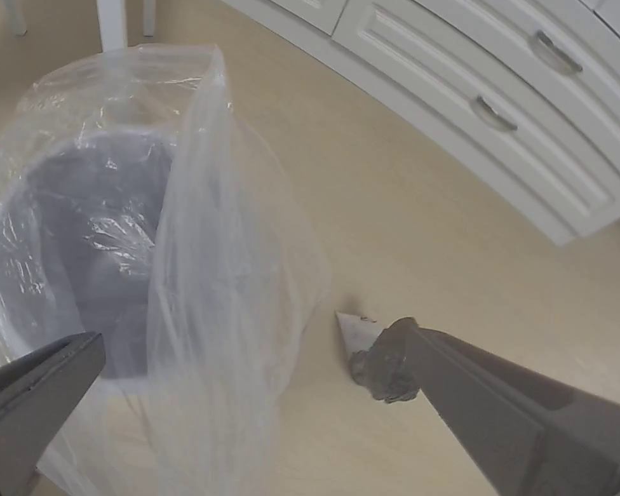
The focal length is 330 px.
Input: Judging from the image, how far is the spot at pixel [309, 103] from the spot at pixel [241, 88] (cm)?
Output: 15.6 cm
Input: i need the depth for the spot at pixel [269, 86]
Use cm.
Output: 66.1 cm
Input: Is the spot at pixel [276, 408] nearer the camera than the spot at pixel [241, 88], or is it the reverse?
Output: The spot at pixel [276, 408]
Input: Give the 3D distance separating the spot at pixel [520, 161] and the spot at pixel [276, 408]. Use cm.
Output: 69.5 cm
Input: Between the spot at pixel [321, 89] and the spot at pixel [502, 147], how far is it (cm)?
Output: 43.5 cm
